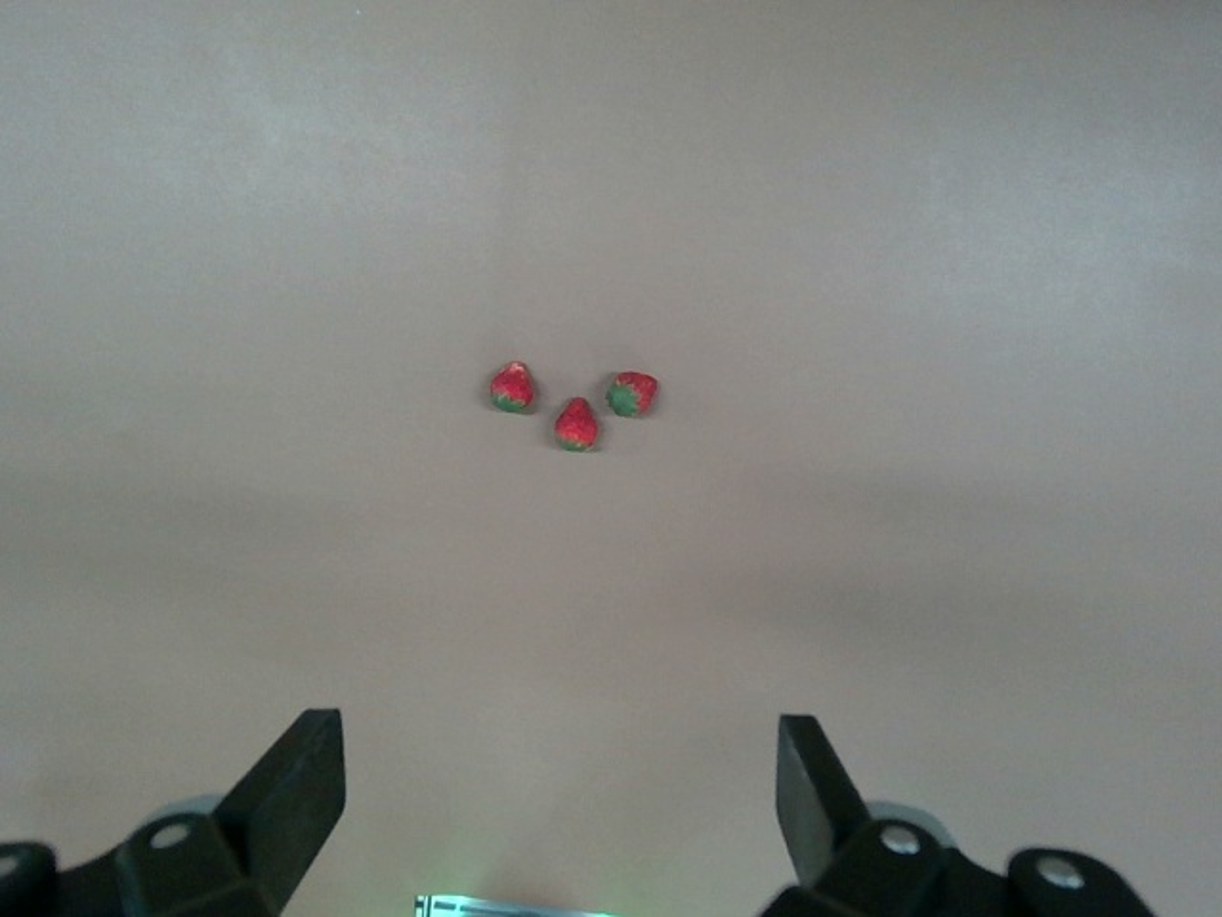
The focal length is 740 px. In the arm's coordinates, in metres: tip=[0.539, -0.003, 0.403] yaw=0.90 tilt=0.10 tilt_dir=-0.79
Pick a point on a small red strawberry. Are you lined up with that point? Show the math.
Small red strawberry: pixel (575, 425)
Where the gripper would land: (601, 424)
Error right in the image ≈ -0.018 m
Error up in the image ≈ 0.002 m
Image right, in the arm's axes = (cos(yaw), sin(yaw)) = (cos(0.90), sin(0.90)) = (0.622, 0.783)
Image up, in the arm's axes = (-sin(yaw), cos(yaw)) = (-0.783, 0.622)
Move = error right × image right + error up × image up = -0.018 × (0.622, 0.783) + 0.002 × (-0.783, 0.622) = (-0.013, -0.013) m
Goal = tip + move = (0.539, -0.003) + (-0.013, -0.013) = (0.526, -0.016) m
Length of the move = √((-0.013)² + (-0.013)²) = 0.018 m
Lined up (within 0.02 m)? 0.018 < 0.02, so yes
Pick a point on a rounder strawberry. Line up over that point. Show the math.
Rounder strawberry: pixel (631, 392)
Where the gripper would land: (601, 424)
Error right in the image ≈ 0.022 m
Error up in the image ≈ 0.027 m
Image right, in the arm's axes = (cos(yaw), sin(yaw)) = (cos(0.90), sin(0.90)) = (0.622, 0.783)
Image up, in the arm's axes = (-sin(yaw), cos(yaw)) = (-0.783, 0.622)
Move = error right × image right + error up × image up = 0.022 × (0.622, 0.783) + 0.027 × (-0.783, 0.622) = (-0.007, 0.034) m
Goal = tip + move = (0.539, -0.003) + (-0.007, 0.034) = (0.532, 0.031) m
Length of the move = √((-0.007)² + 0.034²) = 0.035 m
Already lined up (within 0.02 m)? 0.035 ≥ 0.02, so no
